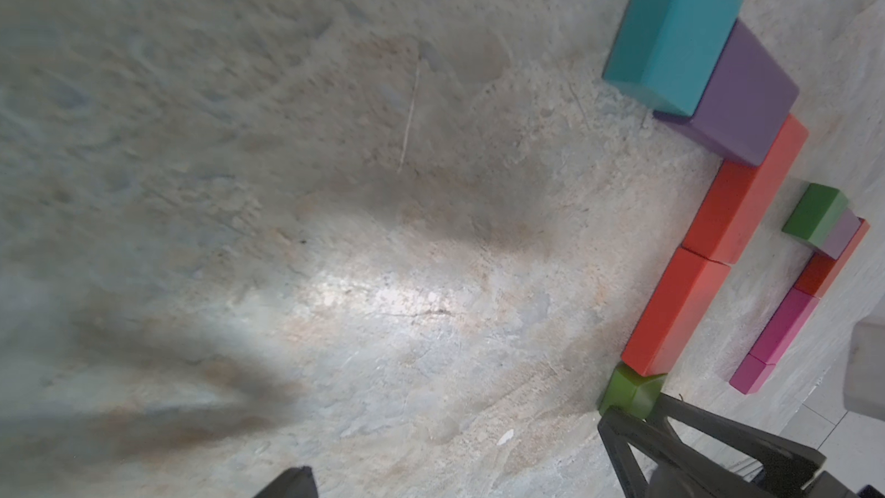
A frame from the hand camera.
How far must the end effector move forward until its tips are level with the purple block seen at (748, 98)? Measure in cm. Close to 7.2 cm.
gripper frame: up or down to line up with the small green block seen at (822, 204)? For pointing at the small green block seen at (822, 204), the required vertical shift in gripper coordinates is up.
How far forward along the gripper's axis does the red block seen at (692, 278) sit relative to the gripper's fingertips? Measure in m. Approx. 0.084 m.
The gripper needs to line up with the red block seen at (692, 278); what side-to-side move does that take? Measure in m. 0.093 m right to line up with the red block seen at (692, 278).
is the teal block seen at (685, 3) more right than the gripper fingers yes
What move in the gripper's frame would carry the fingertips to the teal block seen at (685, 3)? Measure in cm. Using the gripper's own axes, the move from the fingertips to the teal block seen at (685, 3) is 5.0 cm right, 10.1 cm up and 4.8 cm forward.
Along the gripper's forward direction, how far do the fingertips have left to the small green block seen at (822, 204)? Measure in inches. I'd say 5.7 in.
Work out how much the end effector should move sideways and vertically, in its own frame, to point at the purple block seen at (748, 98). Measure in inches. The alignment correction needed for the purple block seen at (748, 98) in the tool frame is 3.5 in right and 3.1 in up.
